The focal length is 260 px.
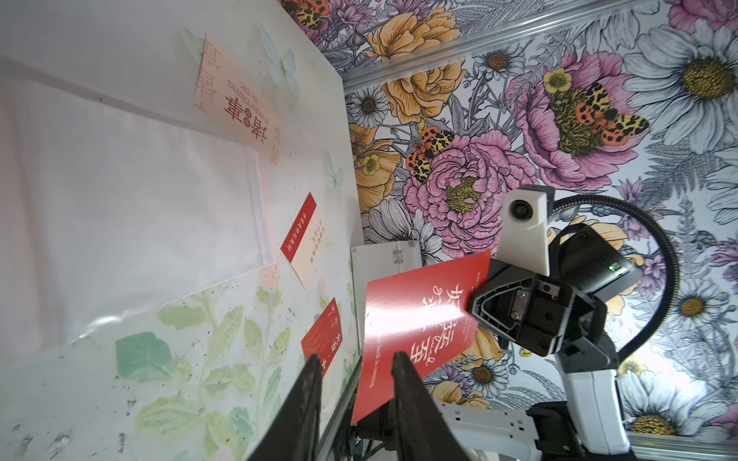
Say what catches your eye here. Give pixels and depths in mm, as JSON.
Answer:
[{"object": "open photo album", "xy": [140, 208], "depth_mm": 199}]

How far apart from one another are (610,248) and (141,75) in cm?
47.6

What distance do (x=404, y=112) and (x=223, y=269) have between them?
2.202ft

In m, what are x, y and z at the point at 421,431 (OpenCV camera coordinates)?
(0.015, 0.046, 0.062)

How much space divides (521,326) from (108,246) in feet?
1.14

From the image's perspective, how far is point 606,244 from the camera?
27.4 cm

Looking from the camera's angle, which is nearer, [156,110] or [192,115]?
[156,110]

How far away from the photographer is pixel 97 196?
174mm

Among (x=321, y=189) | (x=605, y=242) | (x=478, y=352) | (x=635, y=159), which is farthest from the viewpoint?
(x=478, y=352)

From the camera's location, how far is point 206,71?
28.8cm

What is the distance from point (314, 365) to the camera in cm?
8.6

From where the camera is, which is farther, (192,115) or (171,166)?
(192,115)

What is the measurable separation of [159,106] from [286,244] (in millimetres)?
219

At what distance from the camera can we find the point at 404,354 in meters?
0.09

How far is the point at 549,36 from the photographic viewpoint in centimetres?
64.8

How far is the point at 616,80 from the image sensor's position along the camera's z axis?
61.8 cm

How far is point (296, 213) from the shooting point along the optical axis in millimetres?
436

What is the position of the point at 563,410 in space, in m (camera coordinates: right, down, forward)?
(0.321, 0.278, 0.409)
